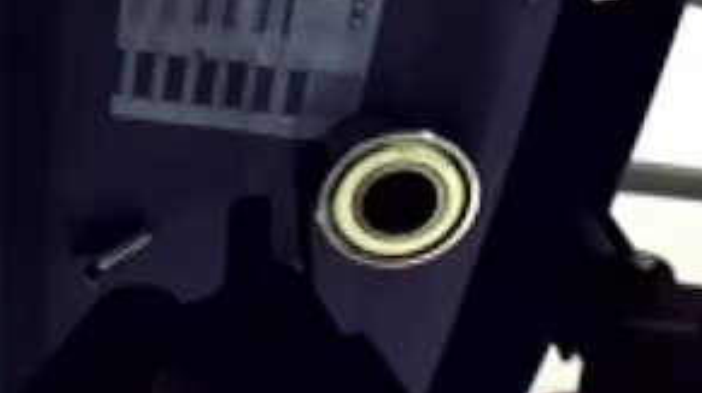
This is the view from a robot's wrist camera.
Taking 13 cm as the threshold, is point <73, 42> beyond it from the camera?
a: No
b: Yes
b
How much distance separates the camera from point <293, 114>?
a: 10 cm
b: 19 cm
b
What distance is point <324, 179> from the camera at?
a: 9 cm
b: 27 cm
c: 13 cm
d: 19 cm
d
